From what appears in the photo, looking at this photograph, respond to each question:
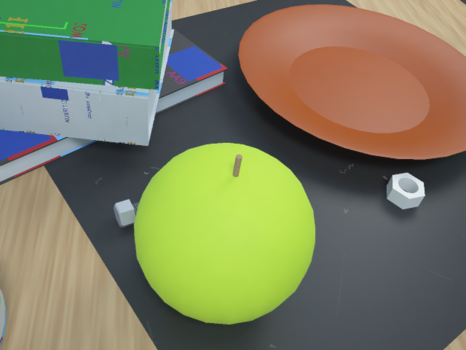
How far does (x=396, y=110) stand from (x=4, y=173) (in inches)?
10.43

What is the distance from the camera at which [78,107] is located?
10.04 inches

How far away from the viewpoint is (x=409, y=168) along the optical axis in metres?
0.31

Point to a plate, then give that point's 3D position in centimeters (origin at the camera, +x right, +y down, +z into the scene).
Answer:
(360, 79), at (9.9, -7.4, 36.8)

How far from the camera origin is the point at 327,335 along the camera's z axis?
0.22 m

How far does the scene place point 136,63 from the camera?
0.792ft

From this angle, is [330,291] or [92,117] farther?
[92,117]

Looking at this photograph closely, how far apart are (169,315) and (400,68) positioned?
28.2 cm

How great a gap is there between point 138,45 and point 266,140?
0.11m

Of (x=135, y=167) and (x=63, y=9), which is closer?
(x=63, y=9)

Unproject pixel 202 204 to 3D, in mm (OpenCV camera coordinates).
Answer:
(-11, 11, 176)

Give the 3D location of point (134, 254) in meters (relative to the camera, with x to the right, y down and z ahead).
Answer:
(-0.050, 0.040, 0.240)

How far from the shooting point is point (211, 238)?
17.2 centimetres

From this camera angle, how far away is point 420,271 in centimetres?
25.5

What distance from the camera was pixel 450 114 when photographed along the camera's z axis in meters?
0.34

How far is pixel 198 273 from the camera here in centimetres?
17.5

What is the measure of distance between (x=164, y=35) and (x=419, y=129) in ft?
0.61

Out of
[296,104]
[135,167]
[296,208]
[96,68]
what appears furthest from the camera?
[296,104]
